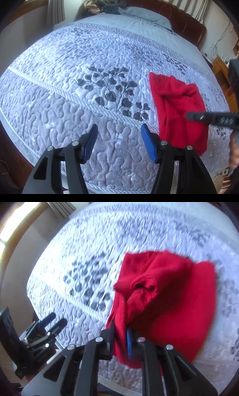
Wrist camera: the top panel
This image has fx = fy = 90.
Input: Based on this photo, what's the distance between point [146, 121] and the red sweater at pixel [179, 110] in metres?
Output: 0.117 m
Input: Compute the depth of the red sweater at pixel [179, 110] in camera coordinates. Use metres.
Output: 0.226 m
Input: Estimate the distance that separates point [106, 161] and the quilt at pixel [83, 71]. Use metres.
Output: 0.220 m
Input: Compute the norm of the vector from point [123, 179] to point [136, 79]. Use metres.
Output: 0.258 m
